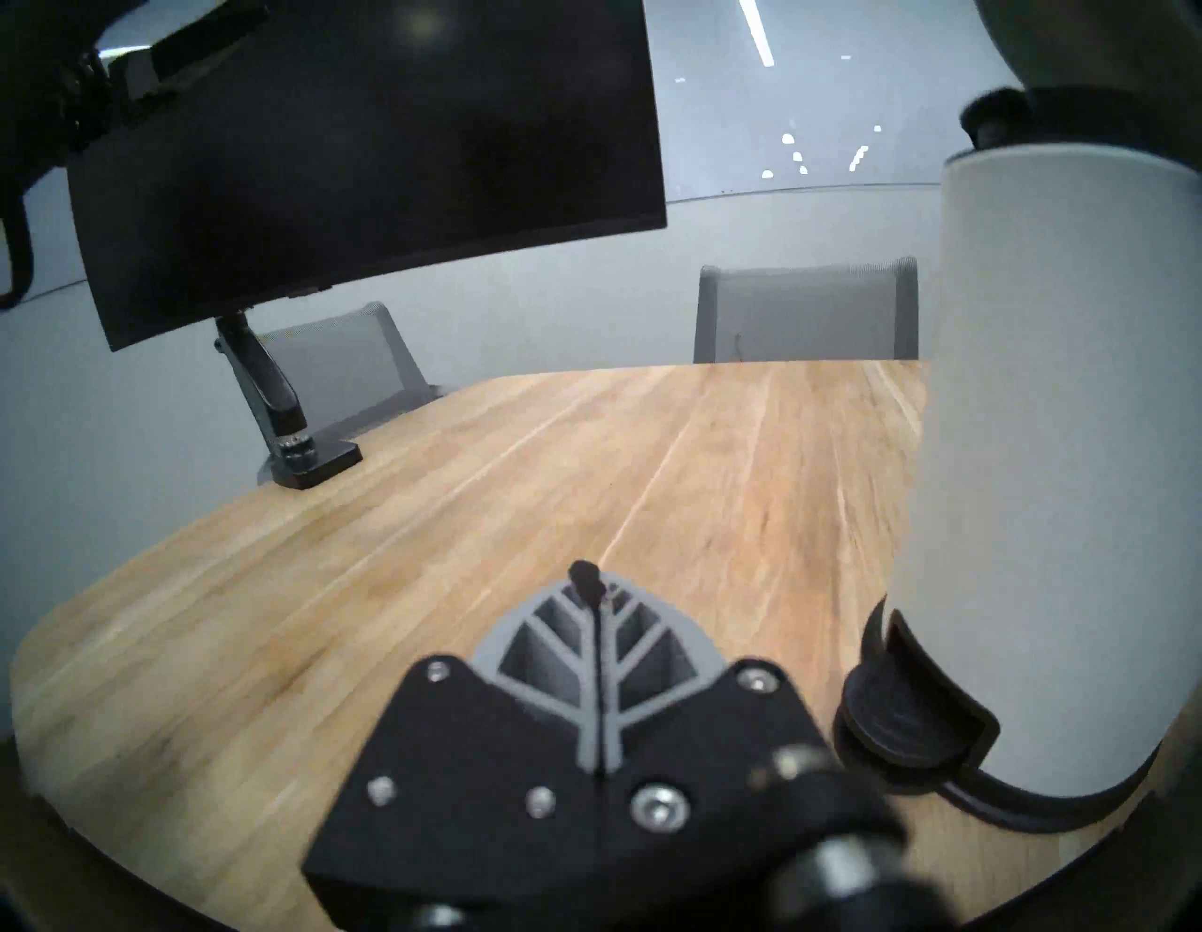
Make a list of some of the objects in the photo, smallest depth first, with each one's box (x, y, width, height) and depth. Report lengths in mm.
1. black monitor: [69, 0, 597, 350], 397 mm
2. black monitor arm: [215, 311, 147, 178], 556 mm
3. gray mesh chair: [694, 257, 224, 106], 871 mm
4. gray mesh chair: [259, 302, 181, 137], 1081 mm

